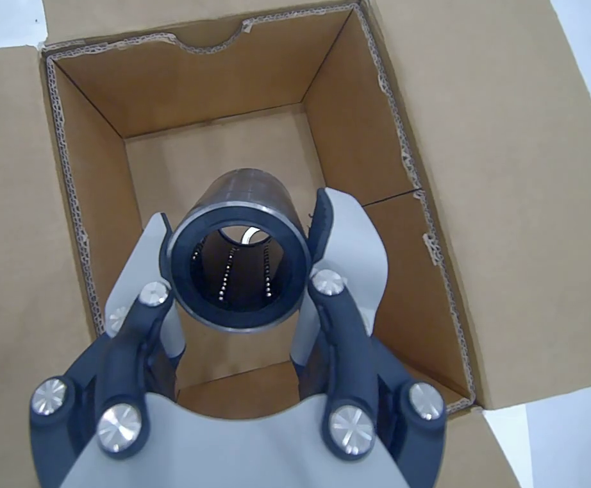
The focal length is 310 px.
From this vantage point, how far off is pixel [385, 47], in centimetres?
21.4
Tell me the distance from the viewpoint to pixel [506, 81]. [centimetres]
21.7
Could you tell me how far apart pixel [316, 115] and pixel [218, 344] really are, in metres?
0.275
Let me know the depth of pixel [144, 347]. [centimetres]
7.2
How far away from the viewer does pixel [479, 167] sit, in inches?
8.6
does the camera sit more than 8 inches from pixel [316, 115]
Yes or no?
Yes
